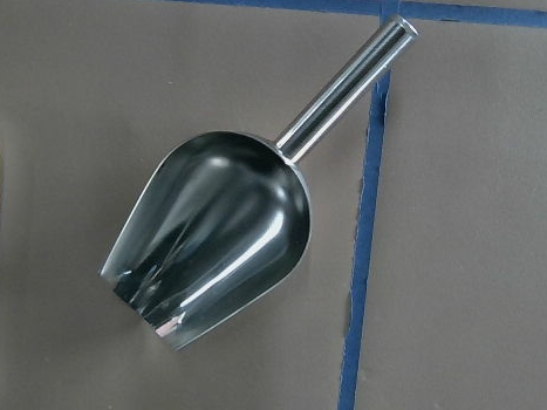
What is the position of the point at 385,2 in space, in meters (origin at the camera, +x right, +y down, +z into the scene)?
(0.069, -0.124, 0.328)

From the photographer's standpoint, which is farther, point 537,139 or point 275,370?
point 275,370

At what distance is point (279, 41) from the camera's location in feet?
1.103

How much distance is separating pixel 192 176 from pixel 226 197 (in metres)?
0.023

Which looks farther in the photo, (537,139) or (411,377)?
(411,377)

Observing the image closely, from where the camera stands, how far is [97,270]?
362 millimetres

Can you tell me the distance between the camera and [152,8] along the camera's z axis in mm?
342

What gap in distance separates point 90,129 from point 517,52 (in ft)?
0.892

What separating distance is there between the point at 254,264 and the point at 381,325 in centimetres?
9.3

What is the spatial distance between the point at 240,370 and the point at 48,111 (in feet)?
0.695

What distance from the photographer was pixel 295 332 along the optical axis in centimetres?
35.3

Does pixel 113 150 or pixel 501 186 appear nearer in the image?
pixel 501 186

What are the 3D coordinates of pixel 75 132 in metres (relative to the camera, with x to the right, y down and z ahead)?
(-0.130, -0.047, 0.355)

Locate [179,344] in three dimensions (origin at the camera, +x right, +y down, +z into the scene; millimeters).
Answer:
(-58, 87, 341)

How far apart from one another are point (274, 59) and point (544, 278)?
0.215m

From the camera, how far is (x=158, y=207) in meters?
0.321

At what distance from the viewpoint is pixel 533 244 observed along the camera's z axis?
0.332 meters

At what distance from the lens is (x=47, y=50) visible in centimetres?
35.2

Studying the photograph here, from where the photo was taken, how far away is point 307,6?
333 millimetres

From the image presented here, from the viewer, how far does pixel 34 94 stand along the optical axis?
0.356 meters

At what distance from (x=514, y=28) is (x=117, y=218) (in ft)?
0.904
